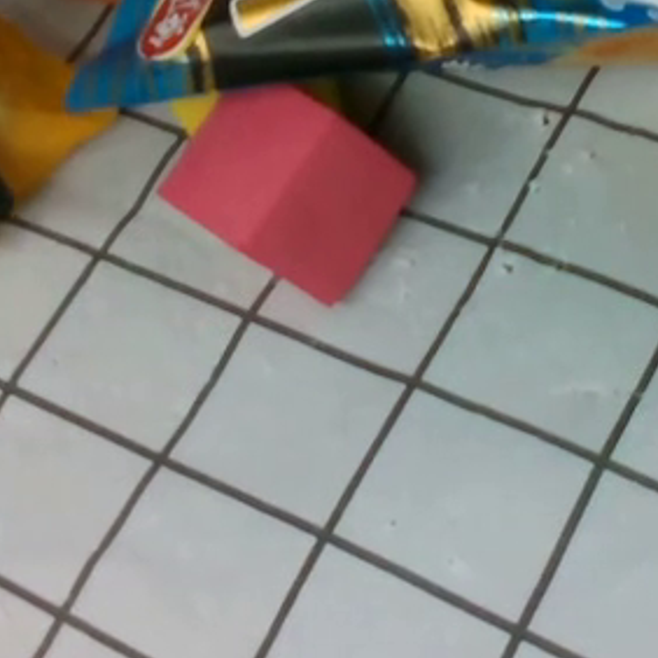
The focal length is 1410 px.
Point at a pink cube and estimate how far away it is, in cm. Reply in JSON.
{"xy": [278, 176], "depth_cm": 29.9}
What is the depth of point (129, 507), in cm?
31.5
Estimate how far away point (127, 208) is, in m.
0.36
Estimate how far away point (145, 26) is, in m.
0.33
